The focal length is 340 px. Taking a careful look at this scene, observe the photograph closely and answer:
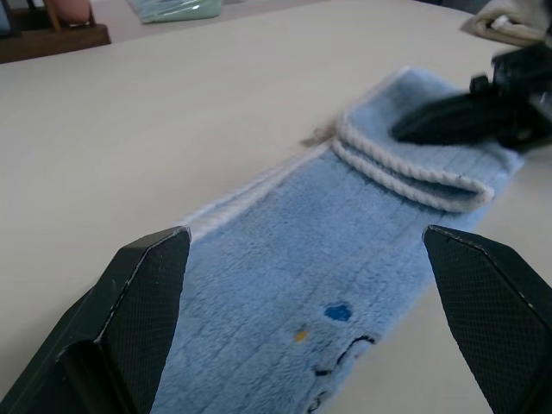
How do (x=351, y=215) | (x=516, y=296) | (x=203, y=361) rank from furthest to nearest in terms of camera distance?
(x=351, y=215)
(x=203, y=361)
(x=516, y=296)

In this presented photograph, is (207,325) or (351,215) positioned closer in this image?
(207,325)

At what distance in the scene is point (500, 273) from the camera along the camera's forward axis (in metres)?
0.07

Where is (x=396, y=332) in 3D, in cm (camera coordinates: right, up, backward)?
(5.0, -5.2, -14.3)

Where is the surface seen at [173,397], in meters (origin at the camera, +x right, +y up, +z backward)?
(-0.035, -0.064, -0.115)

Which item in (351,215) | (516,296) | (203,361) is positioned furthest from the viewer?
(351,215)

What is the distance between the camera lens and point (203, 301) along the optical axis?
0.463 ft

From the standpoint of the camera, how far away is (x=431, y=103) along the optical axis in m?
0.24

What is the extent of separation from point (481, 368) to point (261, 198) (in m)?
0.14

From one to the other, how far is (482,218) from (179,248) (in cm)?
18.1

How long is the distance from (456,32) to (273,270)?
1.814ft

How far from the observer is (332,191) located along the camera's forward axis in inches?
7.83

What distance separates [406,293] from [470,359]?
0.261 ft

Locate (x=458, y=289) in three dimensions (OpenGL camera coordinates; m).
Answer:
(0.046, -0.020, -0.085)

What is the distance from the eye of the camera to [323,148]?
0.758ft

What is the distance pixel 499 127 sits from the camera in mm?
223

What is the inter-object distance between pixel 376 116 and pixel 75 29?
0.34 m

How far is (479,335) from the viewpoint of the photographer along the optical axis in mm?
75

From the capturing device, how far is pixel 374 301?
15.1 centimetres

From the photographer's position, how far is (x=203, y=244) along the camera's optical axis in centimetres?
16.3

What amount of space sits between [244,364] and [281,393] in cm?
1.7

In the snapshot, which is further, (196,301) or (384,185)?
(384,185)

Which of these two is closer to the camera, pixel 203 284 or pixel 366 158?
pixel 203 284
